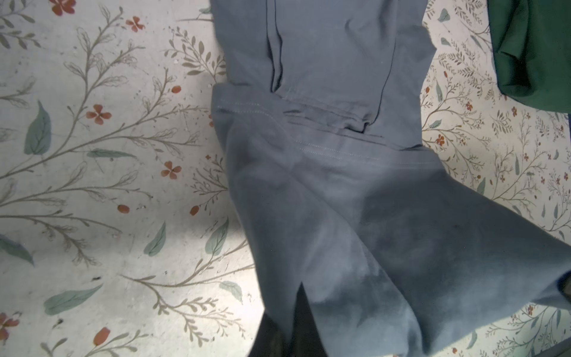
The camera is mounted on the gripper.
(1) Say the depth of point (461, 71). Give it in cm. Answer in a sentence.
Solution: The depth of point (461, 71) is 30.9 cm.
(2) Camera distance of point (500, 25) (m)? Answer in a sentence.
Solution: Point (500, 25) has a depth from the camera of 0.337 m.
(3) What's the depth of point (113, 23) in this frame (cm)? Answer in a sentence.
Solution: The distance from the camera to point (113, 23) is 15.8 cm.
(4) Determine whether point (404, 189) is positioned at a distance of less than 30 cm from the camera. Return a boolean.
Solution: true
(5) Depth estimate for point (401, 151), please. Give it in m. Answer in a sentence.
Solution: Measured from the camera, point (401, 151) is 0.227 m away.
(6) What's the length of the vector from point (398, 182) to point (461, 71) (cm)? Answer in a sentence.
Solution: A string stretched from point (398, 182) to point (461, 71) would measure 23.7 cm.
